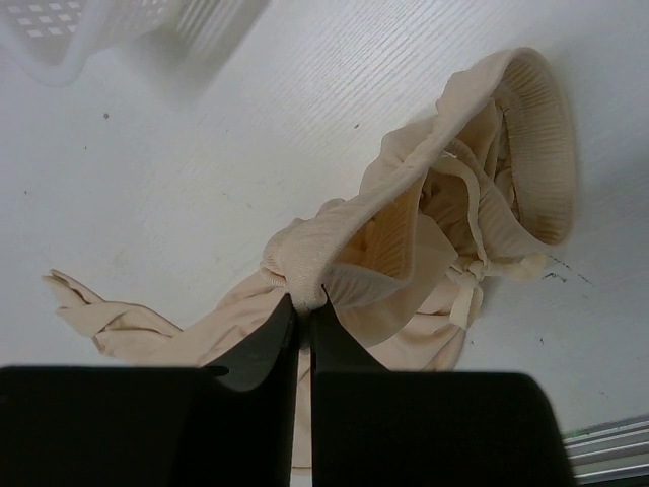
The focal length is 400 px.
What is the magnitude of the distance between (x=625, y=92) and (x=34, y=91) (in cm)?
53.1

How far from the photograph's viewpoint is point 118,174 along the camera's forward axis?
0.422 metres

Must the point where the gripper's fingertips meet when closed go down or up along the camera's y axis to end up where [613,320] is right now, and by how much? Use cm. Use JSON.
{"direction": "down", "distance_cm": 3.2}

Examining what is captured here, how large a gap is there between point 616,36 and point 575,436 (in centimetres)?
29.3

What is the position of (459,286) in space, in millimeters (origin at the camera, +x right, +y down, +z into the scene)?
(99, 27, 289)

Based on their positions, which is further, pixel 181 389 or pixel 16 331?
pixel 16 331

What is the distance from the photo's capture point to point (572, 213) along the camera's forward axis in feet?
0.802

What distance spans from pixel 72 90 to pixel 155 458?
480 millimetres

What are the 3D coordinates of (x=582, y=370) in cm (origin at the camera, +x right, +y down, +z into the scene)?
(19.4, 9.1, 29.5)

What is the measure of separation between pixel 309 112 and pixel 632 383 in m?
0.310

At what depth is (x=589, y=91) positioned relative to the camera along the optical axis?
0.751 ft

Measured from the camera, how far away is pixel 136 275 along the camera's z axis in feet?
1.563

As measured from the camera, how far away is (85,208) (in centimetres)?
46.7

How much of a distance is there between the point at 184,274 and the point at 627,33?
0.418 metres

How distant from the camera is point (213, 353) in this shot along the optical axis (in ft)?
1.431

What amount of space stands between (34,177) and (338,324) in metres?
0.536

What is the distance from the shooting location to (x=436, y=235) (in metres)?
0.266

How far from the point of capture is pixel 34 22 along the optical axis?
0.278 meters

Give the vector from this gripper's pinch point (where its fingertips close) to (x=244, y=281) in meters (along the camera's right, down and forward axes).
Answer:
(-0.073, 0.015, 0.247)

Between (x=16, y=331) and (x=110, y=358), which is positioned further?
(x=16, y=331)

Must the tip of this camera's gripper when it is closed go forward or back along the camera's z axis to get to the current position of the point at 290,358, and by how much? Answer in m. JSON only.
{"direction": "back", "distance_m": 0.067}

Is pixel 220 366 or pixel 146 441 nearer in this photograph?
pixel 146 441

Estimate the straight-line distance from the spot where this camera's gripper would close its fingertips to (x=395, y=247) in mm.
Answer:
62

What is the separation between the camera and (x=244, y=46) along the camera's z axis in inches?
12.10

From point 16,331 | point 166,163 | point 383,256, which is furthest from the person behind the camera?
point 16,331

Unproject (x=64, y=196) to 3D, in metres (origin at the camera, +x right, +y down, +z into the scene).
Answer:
(-0.315, -0.065, 0.476)

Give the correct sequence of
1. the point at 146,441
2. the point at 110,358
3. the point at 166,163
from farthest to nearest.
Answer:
the point at 110,358
the point at 166,163
the point at 146,441
